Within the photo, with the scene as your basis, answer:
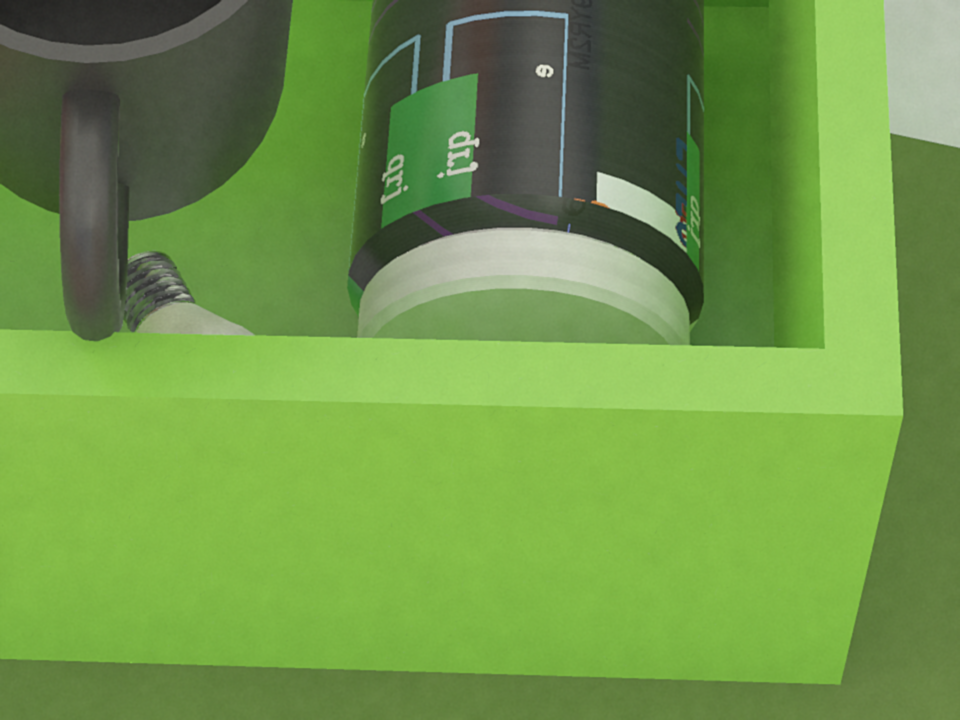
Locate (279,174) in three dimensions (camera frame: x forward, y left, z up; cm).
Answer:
(61.2, 5.0, 4.6)

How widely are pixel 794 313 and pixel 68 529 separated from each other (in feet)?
0.517

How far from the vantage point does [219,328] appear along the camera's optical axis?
0.551m

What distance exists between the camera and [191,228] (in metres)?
0.604

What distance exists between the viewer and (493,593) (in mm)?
509

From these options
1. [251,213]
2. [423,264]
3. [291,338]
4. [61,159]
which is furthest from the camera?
[251,213]

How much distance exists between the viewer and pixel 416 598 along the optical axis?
51.3 cm

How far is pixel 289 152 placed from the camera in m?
0.615

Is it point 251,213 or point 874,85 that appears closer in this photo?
point 874,85

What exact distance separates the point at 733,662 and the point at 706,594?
0.035 m

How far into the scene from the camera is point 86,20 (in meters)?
0.515

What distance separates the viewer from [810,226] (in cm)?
48.4

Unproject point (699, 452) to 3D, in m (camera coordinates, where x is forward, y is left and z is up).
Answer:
(0.453, -0.040, -0.017)

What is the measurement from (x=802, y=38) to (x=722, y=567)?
11.3 centimetres

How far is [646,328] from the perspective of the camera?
516 millimetres

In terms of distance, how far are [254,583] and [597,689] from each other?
0.083 metres

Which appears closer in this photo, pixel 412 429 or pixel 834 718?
pixel 412 429
